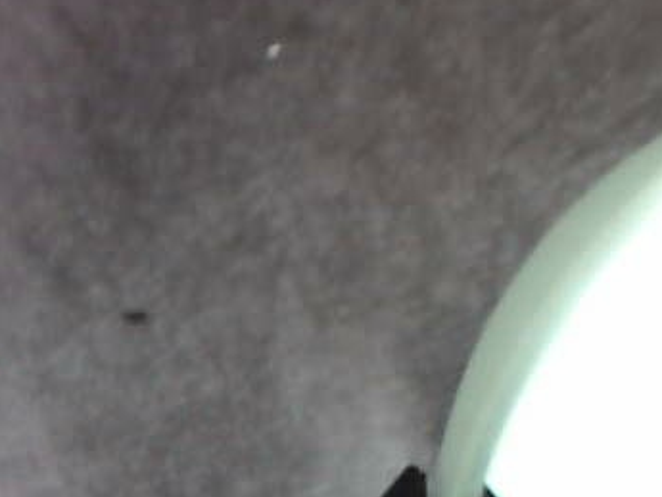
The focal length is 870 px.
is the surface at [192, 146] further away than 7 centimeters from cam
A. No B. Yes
B
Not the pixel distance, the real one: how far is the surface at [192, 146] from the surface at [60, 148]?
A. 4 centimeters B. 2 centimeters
B
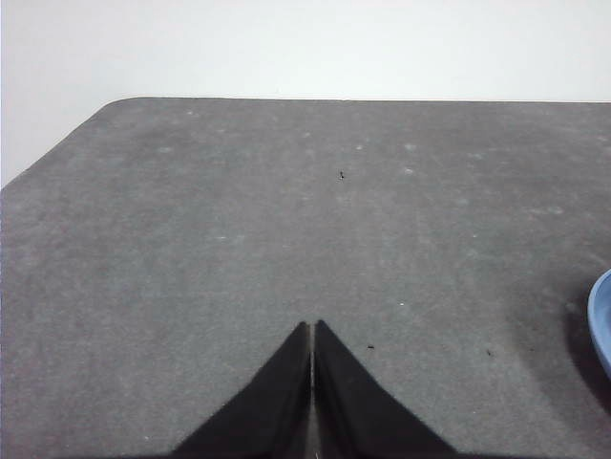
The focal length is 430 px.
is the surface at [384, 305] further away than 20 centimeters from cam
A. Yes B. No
A
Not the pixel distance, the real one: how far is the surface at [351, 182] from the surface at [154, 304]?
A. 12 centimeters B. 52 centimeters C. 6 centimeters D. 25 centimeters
D
